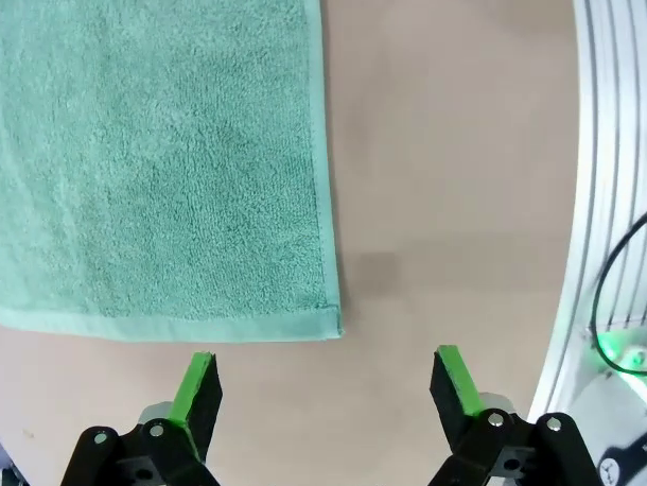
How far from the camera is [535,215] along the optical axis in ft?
0.622

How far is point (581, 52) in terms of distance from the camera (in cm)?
27.1

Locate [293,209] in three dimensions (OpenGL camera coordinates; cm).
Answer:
(-1.6, 1.7, -19.9)

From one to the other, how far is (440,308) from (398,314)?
0.025 meters

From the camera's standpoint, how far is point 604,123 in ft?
0.954

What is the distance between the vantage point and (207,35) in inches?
6.80

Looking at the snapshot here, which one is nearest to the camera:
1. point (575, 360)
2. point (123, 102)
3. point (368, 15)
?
point (368, 15)

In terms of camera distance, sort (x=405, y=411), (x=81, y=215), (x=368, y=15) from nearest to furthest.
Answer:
(x=368, y=15) < (x=81, y=215) < (x=405, y=411)

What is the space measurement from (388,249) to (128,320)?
0.175 metres

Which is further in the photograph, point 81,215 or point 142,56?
point 81,215

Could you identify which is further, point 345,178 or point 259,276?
point 259,276

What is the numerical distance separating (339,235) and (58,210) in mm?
183

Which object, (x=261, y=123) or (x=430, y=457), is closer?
(x=261, y=123)

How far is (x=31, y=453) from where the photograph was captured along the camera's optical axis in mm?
319

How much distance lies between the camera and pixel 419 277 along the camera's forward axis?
0.677ft

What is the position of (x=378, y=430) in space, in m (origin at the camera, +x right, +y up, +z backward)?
(0.038, -0.130, -0.245)

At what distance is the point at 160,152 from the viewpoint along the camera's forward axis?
0.195 m

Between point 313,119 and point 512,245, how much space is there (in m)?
0.127

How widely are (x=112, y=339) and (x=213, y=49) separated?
20.1 centimetres

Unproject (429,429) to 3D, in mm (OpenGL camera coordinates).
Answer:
(74, -130, -242)

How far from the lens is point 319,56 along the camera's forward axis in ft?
0.569

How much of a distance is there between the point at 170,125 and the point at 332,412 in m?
0.205

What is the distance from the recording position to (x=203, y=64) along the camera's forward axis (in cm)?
17.8
